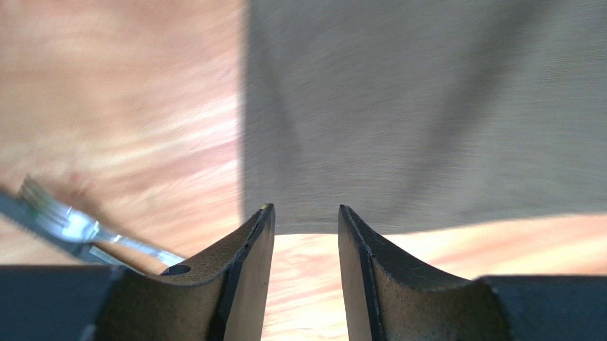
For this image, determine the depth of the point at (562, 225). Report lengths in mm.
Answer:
240 mm.
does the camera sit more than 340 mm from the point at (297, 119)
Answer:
No.
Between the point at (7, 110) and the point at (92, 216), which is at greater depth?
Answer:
The point at (92, 216).
